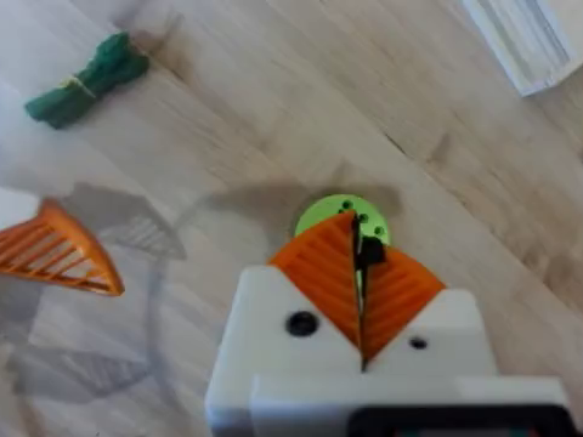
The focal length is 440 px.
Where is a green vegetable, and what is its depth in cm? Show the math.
Location: (88, 80)
Edge pixels: (44, 122), (135, 47)
Span in pixels = √((135 − 44)² + (122 − 47)²) = 118 px
Physical span ≈ 9.1 cm
Distance = focal length × physical span ÷ span in pixels = 440 × 9.1 ÷ 118 = 33.9 cm
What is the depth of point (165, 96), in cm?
38.1
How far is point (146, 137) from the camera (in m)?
0.379
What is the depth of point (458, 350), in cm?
13.7
